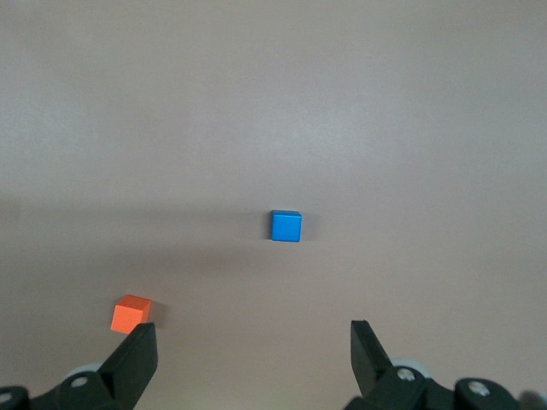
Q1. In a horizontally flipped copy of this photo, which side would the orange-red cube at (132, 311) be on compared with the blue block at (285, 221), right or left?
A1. right

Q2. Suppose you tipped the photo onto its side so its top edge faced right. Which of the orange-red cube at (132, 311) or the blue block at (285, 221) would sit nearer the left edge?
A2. the orange-red cube

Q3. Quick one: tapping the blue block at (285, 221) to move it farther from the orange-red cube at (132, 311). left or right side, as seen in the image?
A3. left

